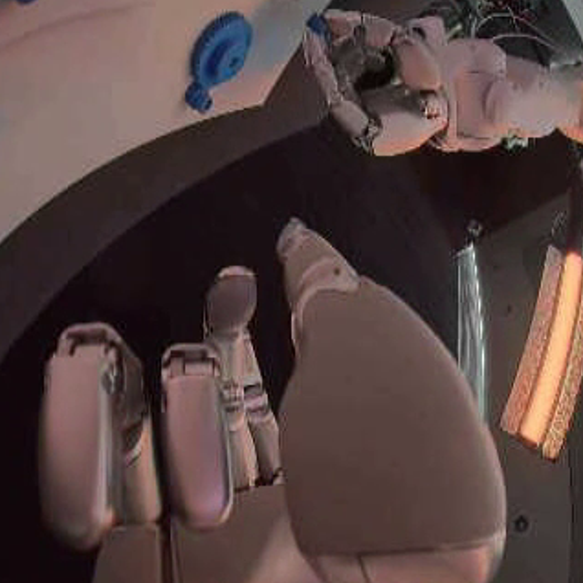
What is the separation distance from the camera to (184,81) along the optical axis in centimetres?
18.6

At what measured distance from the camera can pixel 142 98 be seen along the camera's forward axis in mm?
160

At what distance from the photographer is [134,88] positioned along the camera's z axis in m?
0.15

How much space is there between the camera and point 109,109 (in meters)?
0.14

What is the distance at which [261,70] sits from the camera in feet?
0.91

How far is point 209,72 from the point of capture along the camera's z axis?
18.8 cm

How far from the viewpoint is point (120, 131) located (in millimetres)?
164

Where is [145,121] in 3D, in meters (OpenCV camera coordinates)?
(-0.127, -0.124, 0.184)

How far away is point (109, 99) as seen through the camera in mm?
131

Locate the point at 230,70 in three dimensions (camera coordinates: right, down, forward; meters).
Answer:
(-0.056, -0.165, 0.198)

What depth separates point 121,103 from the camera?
0.476 ft

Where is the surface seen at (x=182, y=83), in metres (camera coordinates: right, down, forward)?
(-0.096, -0.152, 0.186)
